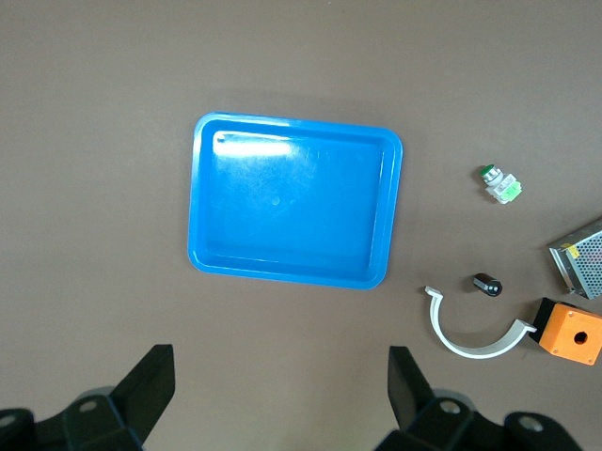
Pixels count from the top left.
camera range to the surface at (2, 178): 62.7 centimetres.
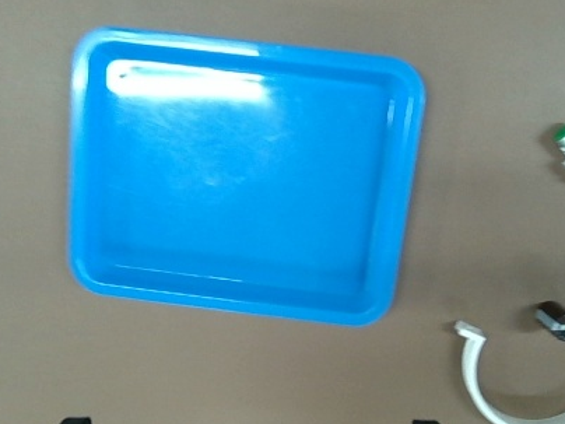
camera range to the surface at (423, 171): 54.7 centimetres.
